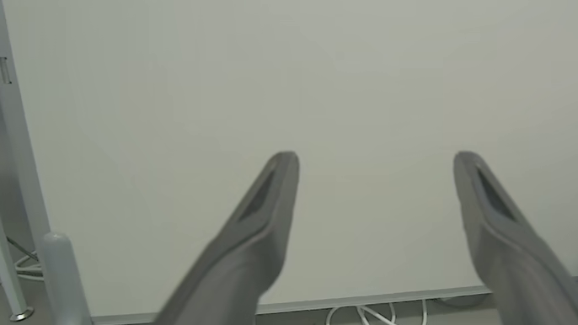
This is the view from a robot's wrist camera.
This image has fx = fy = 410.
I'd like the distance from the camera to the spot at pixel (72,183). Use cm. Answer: Roughly 69.7 centimeters
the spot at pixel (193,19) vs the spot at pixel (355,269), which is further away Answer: The spot at pixel (355,269)
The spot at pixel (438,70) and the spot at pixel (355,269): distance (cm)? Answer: Roughly 38.4 centimeters
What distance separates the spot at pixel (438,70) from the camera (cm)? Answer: Roughly 59.5 centimeters
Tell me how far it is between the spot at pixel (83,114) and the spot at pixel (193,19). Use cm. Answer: Roughly 21.0 centimeters
